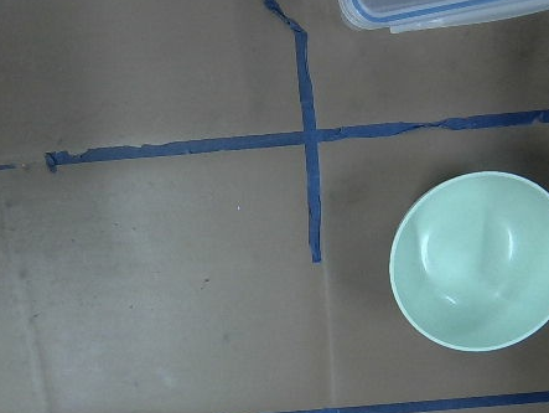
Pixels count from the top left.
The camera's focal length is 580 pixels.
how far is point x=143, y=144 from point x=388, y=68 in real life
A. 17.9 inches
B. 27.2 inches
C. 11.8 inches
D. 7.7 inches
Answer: D. 7.7 inches
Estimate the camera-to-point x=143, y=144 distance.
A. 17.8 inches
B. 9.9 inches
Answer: A. 17.8 inches
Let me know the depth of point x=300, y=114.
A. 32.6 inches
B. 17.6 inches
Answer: B. 17.6 inches
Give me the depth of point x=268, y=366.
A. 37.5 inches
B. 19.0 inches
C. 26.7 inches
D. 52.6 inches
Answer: B. 19.0 inches
